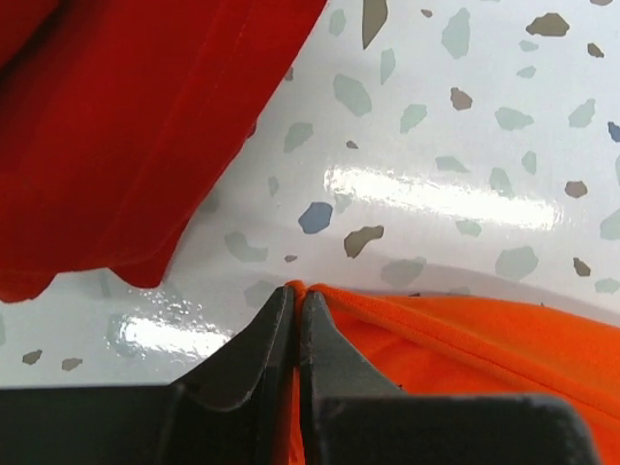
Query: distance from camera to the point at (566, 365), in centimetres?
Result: From the lens, the point at (566, 365) is about 16.0 cm away.
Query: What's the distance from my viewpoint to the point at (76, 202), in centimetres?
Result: The camera is separated from the point at (76, 202) by 11.0 cm.
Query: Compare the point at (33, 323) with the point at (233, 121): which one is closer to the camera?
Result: For the point at (33, 323) versus the point at (233, 121), closer to the camera is the point at (233, 121).
